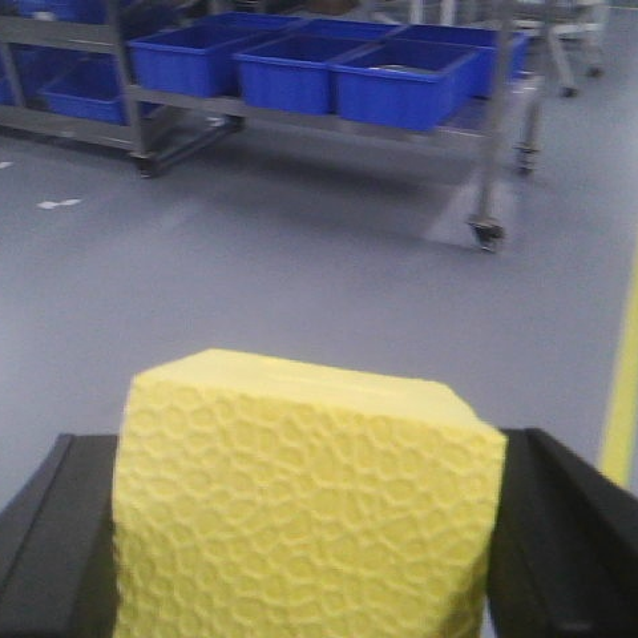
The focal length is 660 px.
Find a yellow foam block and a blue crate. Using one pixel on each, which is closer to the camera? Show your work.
Yellow foam block: pixel (298, 499), depth: about 9.4 cm
Blue crate: pixel (416, 96), depth: about 194.3 cm
Depths: 9.4 < 194.3
Closer: yellow foam block
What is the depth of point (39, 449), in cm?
148.4
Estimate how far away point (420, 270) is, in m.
2.029
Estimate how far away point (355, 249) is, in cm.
216.1
